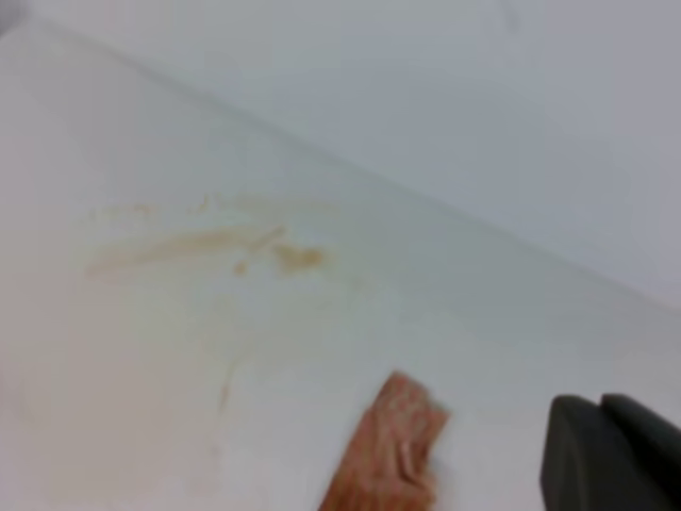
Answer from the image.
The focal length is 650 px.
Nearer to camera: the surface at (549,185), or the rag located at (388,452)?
the rag located at (388,452)
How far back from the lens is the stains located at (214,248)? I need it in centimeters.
57.2 cm
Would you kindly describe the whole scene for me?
A pale, smooth surface fills most of the view, with some brownish-yellow smears on it towards the left. A crumpled reddish-brown item that looks like cloth lies near the bottom, and dark gripper tips show in the lower right corner. The picture is rather blurry.
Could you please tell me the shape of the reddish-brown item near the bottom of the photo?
Roughly a long, crumpled strip
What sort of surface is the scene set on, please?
A pale, smooth, stained surface
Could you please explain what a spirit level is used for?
A spirit level is used to check whether a surface is perfectly horizontal or vertical.
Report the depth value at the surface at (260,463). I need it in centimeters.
46.6 cm
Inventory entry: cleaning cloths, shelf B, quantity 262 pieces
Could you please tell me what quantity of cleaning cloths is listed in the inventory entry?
The entry lists 262 pieces.
